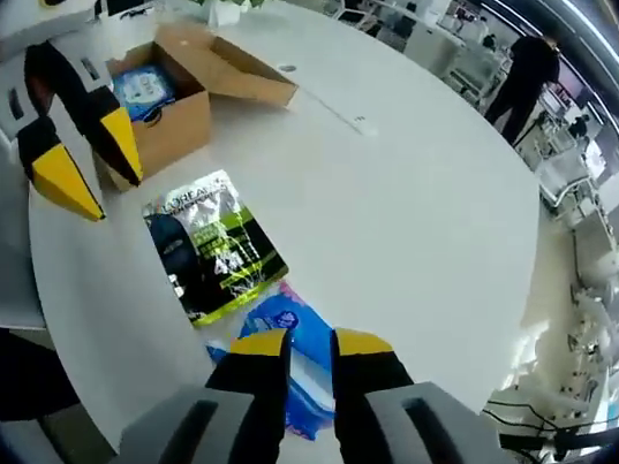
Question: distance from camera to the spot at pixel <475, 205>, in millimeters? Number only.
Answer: 386

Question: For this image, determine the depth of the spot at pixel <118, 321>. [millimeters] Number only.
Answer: 188

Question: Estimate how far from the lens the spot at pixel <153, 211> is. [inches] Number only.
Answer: 10.0

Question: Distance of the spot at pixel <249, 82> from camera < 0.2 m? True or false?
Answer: False

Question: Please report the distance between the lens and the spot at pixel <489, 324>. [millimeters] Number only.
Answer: 281

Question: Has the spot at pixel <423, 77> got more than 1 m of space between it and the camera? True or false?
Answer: False

